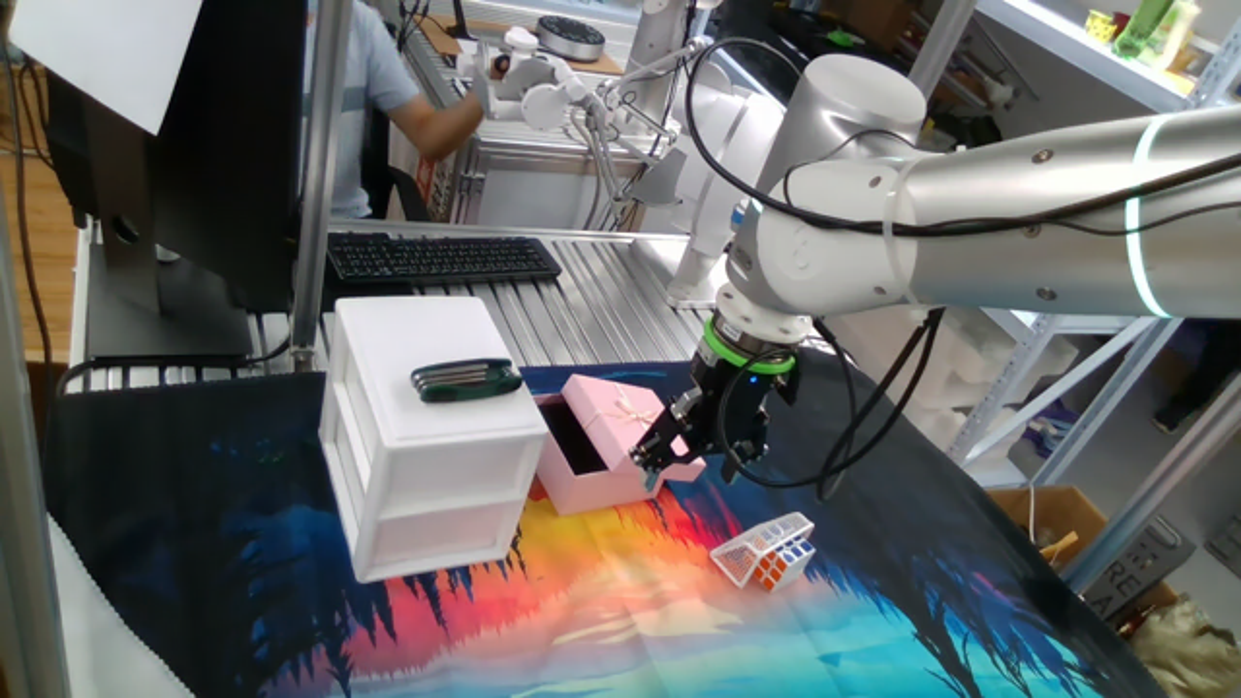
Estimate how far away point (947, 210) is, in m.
0.476
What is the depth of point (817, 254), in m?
0.542
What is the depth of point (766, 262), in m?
0.577
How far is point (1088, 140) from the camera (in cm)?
43.2
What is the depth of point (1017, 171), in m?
0.450
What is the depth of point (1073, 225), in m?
0.423
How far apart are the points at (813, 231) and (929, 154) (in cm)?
12.3
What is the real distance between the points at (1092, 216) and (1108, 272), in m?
0.028
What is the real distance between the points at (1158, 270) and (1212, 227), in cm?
3.1
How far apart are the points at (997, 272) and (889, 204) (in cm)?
7.4
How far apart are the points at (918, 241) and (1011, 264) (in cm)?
5.4
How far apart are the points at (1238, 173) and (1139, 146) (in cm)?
4.6
